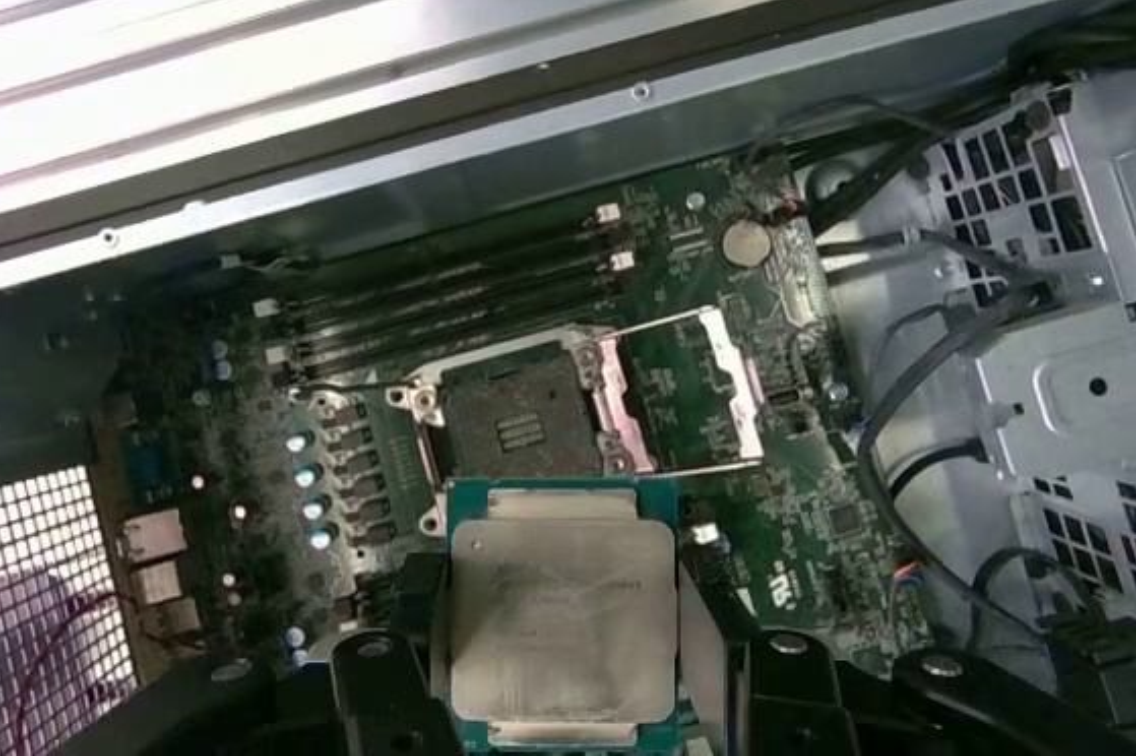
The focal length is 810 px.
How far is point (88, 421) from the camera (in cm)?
31.5
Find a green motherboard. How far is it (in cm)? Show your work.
Location: (301, 450)
Endpoints: (187, 535), (856, 403)
Apparent size = √((856 − 187)² + (535 − 403)²) = 682 px
Real size ≈ 28.2 cm
Depth = focal length × real size / apparent size = 810 × 28.2 / 682 = 33.5 cm
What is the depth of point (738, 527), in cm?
33.7
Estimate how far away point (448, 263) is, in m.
0.346
